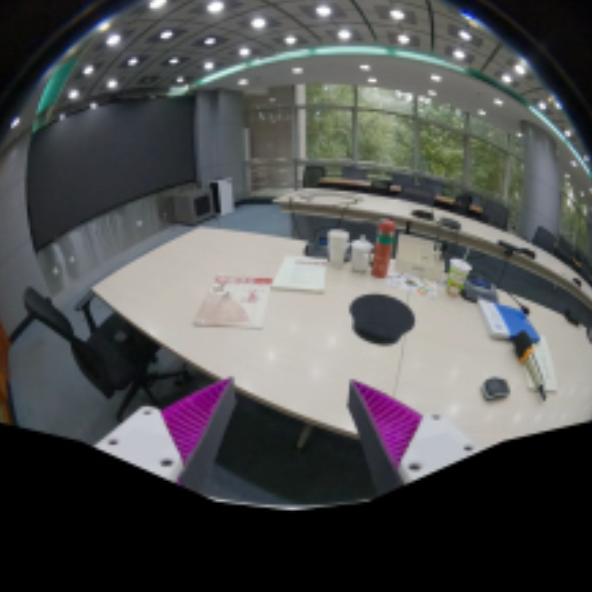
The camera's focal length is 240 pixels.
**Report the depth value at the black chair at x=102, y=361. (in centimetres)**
71.4

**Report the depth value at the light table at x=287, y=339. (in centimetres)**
62.2

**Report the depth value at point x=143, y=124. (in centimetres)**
263.4

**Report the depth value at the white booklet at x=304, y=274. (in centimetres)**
89.8

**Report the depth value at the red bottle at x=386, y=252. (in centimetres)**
84.0

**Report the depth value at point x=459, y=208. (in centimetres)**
239.3

